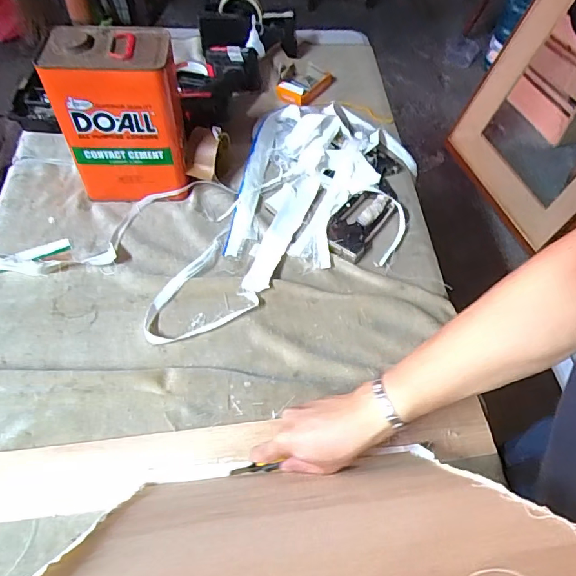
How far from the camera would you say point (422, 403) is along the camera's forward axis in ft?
1.356

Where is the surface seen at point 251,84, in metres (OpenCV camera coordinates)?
(-0.073, -0.405, 0.931)

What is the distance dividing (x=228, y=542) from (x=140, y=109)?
22.12 inches

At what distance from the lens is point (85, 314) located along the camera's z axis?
0.655 meters

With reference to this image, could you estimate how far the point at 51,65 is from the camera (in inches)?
23.77

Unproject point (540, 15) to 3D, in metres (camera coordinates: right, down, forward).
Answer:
(0.867, -0.932, 1.583)

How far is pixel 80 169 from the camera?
2.405 feet

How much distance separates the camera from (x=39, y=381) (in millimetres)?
578

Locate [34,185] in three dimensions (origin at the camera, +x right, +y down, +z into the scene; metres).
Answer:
(-0.424, -0.172, 0.791)

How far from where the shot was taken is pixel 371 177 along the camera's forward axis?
2.593 feet

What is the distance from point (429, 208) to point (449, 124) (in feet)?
1.786

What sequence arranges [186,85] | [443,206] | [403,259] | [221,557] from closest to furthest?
[221,557] < [403,259] < [186,85] < [443,206]

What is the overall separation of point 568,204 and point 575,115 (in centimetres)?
68.6

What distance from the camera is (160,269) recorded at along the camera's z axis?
2.292 ft

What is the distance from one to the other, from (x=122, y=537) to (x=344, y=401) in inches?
8.75

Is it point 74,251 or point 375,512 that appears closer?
point 375,512

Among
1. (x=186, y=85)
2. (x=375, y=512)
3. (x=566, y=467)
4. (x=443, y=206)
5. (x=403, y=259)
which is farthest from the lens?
(x=443, y=206)

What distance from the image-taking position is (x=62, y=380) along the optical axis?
0.575m

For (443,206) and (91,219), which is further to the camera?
(443,206)

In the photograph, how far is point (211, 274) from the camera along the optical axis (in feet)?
2.271

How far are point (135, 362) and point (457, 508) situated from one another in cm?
43.8

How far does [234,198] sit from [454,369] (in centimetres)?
50.2

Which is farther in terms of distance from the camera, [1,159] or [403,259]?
[1,159]
